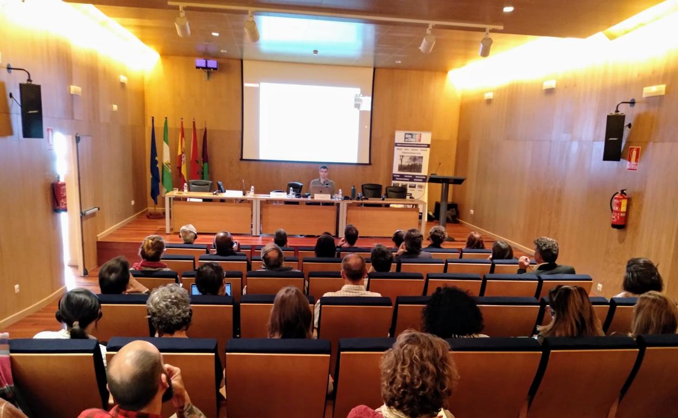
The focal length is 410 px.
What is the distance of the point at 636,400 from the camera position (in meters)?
2.28

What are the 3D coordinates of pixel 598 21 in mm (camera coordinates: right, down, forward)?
(3126, -2262, 4922)

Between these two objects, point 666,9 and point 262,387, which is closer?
point 262,387

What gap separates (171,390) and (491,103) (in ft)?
28.4

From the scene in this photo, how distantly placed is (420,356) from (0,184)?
477cm

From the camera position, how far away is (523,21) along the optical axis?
5125mm

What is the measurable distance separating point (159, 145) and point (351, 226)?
6.39m

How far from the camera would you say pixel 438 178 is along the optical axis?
7.34 m

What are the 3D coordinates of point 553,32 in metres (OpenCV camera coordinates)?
(2.87, -2.36, 5.46)

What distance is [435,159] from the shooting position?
10.6m

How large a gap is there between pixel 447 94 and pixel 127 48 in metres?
7.29

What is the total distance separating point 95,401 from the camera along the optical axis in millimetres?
1960

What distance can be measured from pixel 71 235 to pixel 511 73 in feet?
26.8

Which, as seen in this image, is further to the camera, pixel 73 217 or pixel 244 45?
pixel 244 45

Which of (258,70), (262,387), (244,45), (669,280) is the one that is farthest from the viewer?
(258,70)

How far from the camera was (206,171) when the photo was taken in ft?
32.0

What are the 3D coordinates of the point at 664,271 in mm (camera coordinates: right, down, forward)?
(3629, 694, 4559)

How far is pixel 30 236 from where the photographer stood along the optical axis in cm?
470

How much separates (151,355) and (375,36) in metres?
6.58

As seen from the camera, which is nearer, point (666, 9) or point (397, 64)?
point (666, 9)

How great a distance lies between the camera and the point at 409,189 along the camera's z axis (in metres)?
10.4

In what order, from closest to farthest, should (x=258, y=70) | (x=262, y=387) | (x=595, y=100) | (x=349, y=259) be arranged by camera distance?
(x=262, y=387) < (x=349, y=259) < (x=595, y=100) < (x=258, y=70)

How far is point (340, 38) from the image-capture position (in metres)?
7.16
